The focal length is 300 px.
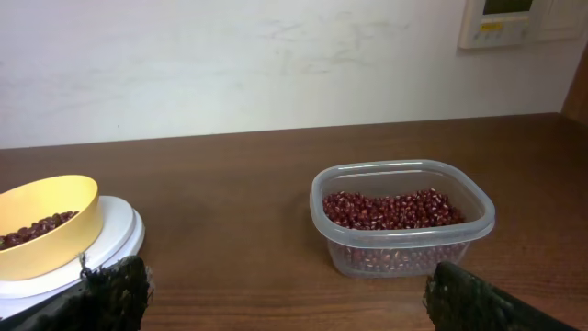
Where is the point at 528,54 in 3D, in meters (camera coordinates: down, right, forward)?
(-0.208, 0.448, 0.557)

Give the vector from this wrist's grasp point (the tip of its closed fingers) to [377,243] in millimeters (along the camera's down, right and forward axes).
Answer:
(28, 69, 145)

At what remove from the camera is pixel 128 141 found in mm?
629

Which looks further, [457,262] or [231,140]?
[231,140]

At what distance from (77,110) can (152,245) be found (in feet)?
1.375

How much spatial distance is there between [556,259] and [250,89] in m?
0.512

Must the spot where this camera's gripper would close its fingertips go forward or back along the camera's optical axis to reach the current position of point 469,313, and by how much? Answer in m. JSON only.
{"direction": "back", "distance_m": 0.019}

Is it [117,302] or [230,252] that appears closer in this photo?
[117,302]

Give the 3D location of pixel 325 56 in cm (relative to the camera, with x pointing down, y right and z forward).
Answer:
(-20.3, 6.4, 55.7)

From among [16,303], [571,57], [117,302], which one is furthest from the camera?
[571,57]

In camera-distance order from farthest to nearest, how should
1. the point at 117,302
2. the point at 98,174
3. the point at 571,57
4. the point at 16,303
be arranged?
the point at 571,57 → the point at 98,174 → the point at 16,303 → the point at 117,302

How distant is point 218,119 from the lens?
0.613m

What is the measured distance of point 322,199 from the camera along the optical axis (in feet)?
1.035

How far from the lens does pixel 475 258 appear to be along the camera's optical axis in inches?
11.95

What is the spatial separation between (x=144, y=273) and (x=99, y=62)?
59.9cm

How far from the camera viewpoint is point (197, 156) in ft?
1.787

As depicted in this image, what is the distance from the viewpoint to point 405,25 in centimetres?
53.1

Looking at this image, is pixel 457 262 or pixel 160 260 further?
pixel 160 260

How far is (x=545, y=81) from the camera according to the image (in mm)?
583

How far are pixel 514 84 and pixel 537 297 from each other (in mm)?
482

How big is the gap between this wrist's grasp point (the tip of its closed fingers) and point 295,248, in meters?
0.245

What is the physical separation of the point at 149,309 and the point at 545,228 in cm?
42.8

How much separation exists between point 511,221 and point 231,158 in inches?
16.34

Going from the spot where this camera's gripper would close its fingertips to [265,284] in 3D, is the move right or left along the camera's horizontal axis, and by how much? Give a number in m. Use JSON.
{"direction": "left", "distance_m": 0.025}

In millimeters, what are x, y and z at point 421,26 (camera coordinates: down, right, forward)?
(-249, 233, 532)

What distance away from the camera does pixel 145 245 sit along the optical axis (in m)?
0.353

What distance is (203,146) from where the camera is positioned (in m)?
0.582
